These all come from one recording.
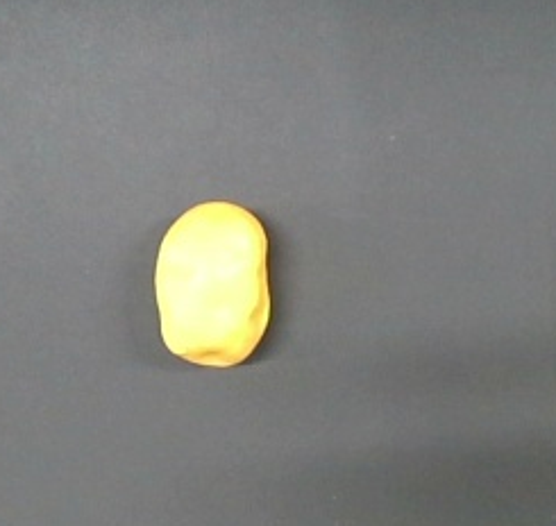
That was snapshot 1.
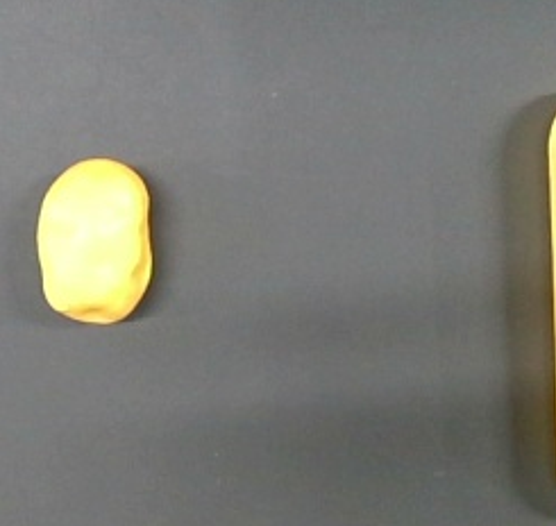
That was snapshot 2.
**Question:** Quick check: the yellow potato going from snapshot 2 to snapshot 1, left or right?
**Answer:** Right

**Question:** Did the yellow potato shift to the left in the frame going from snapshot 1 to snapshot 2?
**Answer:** Yes

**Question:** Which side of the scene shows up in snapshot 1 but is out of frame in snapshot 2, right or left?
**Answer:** Left

